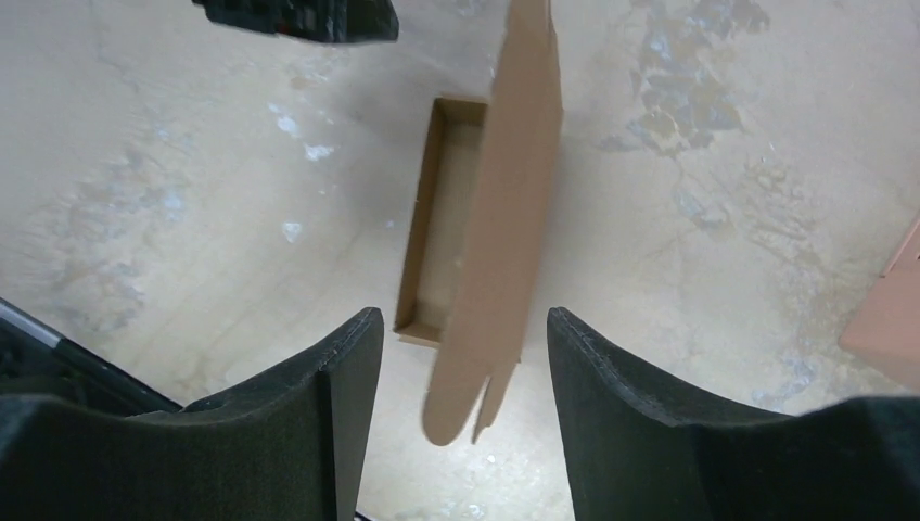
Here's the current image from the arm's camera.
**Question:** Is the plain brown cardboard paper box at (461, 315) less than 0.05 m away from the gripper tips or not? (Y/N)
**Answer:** N

